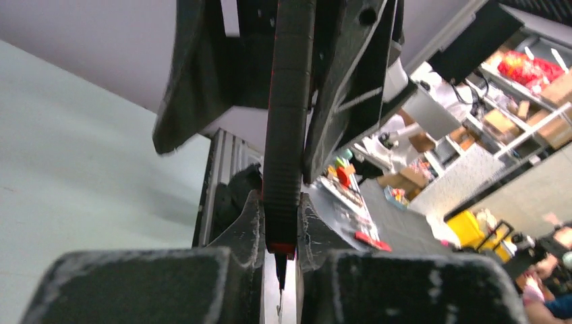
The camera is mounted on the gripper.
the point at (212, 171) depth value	68.2 cm.
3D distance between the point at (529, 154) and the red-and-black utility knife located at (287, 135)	474.8 cm.
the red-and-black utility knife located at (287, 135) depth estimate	12.0 cm.
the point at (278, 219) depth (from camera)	11.8 cm.
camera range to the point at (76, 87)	60.0 cm.
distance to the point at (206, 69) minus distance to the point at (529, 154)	-352.7 cm.
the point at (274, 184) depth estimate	12.0 cm.
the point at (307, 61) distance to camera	12.1 cm.
